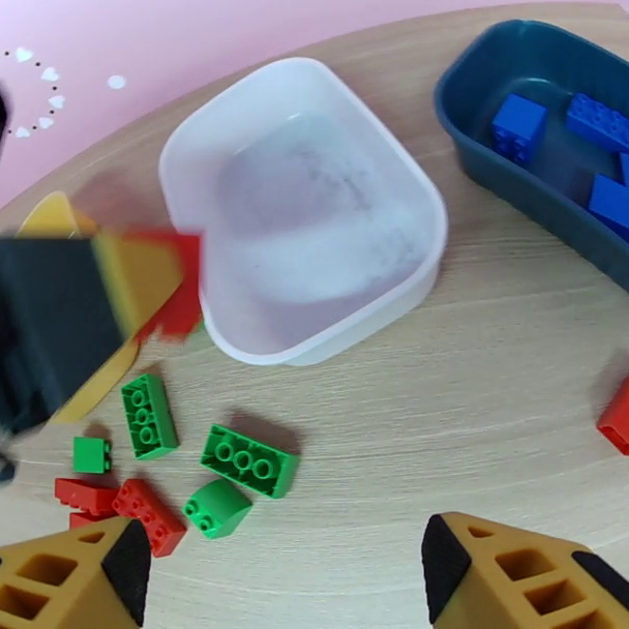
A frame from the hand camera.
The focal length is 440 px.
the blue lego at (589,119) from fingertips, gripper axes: Right: 23.5cm; up: 11.8cm; forward: 22.1cm
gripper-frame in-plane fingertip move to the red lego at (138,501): Left: 11.2cm; down: 17.9cm
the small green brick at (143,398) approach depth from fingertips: 21.4cm
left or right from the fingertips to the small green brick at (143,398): Left
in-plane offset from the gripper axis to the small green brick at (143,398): Left: 11.1cm; down: 12.1cm
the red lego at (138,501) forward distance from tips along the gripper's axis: 15.5cm
